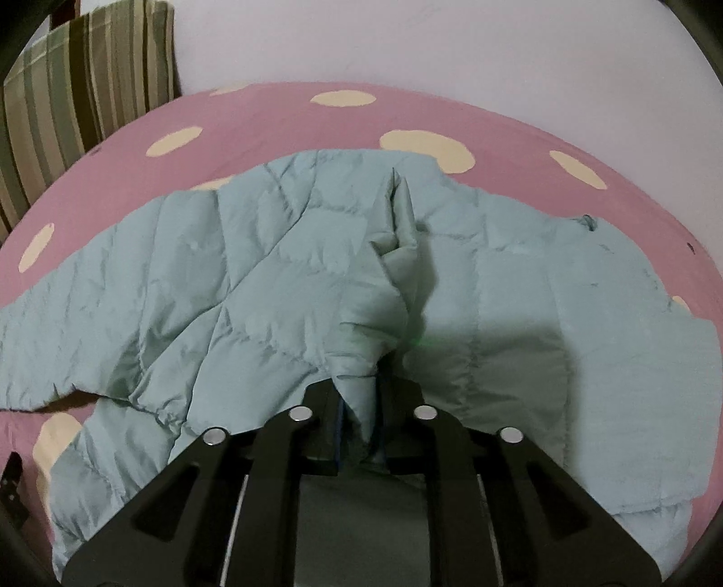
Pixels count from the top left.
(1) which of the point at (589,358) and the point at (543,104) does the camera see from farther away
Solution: The point at (543,104)
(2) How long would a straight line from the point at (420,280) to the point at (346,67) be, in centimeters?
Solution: 56.4 cm
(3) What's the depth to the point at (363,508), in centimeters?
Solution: 8.6 cm
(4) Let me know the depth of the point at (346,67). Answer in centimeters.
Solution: 44.9 cm
